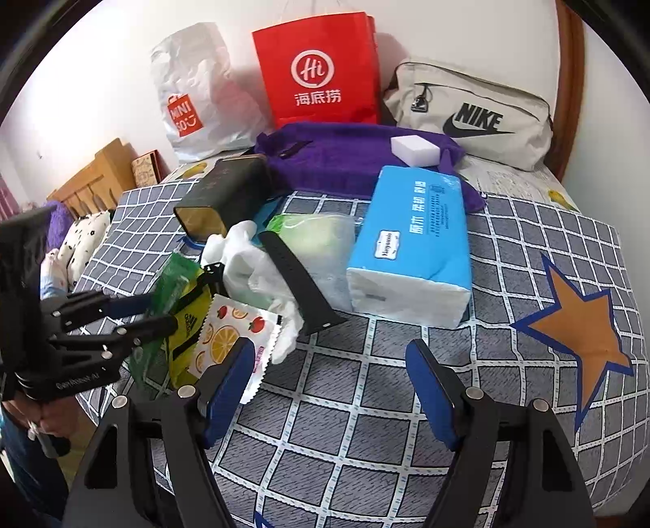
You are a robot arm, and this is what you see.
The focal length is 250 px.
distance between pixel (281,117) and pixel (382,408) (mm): 560
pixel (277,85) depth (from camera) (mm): 401
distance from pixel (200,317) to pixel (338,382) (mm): 123
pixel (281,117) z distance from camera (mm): 466
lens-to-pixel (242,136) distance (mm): 460
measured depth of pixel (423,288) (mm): 158
